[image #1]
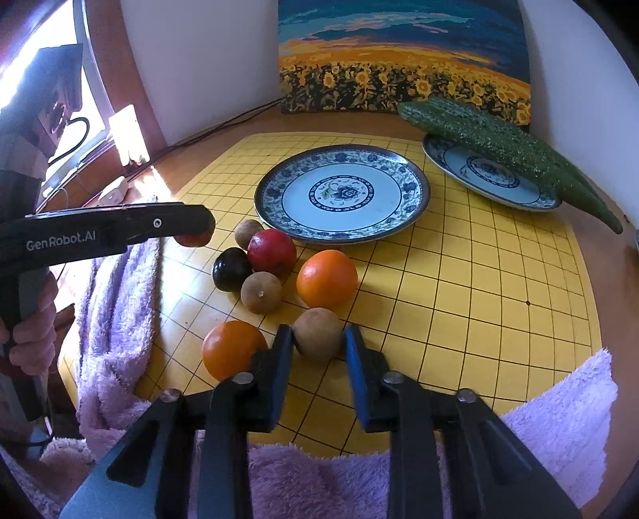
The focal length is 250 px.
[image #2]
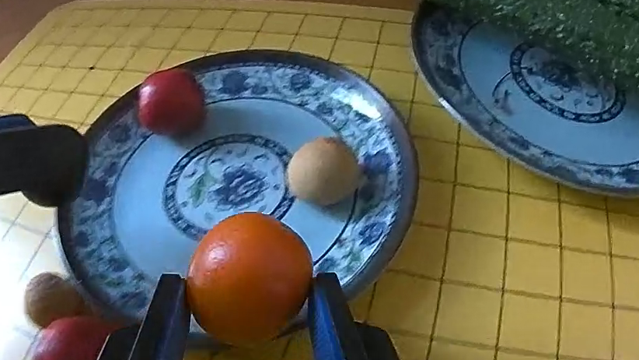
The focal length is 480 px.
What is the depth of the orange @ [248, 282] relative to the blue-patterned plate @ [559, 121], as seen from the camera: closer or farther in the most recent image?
closer
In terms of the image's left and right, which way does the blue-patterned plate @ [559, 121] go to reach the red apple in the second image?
left
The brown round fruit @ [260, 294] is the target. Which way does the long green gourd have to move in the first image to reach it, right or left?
left
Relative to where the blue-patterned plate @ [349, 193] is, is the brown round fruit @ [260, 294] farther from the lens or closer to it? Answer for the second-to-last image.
closer
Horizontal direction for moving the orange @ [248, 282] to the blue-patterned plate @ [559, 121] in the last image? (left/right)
right
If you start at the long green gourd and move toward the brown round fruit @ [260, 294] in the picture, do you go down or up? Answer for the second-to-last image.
down
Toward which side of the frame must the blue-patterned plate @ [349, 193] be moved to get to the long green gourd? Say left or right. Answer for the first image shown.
right
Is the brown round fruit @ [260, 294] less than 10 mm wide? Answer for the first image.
no
